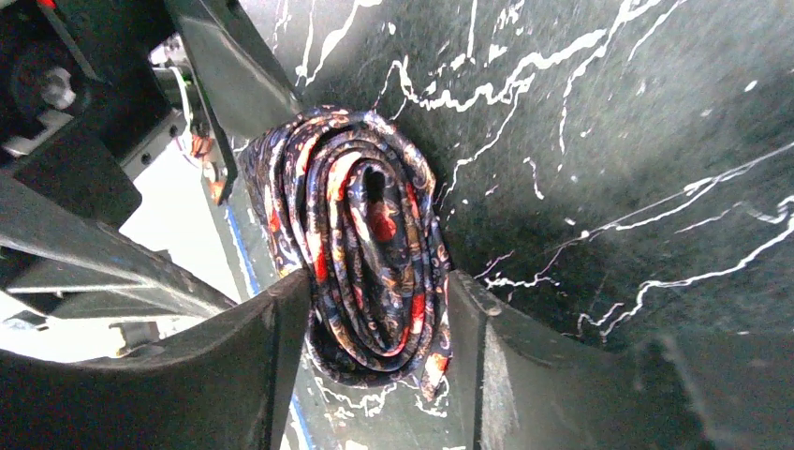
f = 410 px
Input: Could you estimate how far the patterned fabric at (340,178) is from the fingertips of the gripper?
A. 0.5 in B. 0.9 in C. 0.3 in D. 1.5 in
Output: D. 1.5 in
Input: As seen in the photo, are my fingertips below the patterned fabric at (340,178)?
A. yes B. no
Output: A. yes
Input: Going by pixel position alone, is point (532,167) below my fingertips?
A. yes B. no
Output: B. no
